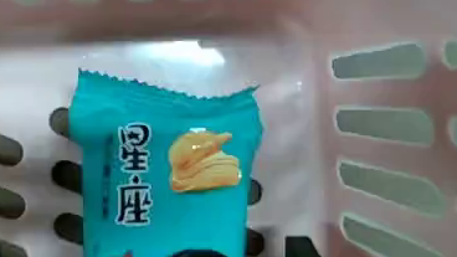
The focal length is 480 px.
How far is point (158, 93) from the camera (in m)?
0.141
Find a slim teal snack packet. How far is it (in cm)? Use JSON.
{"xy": [162, 234], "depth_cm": 13.1}
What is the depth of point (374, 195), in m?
0.129
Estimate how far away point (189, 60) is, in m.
0.167
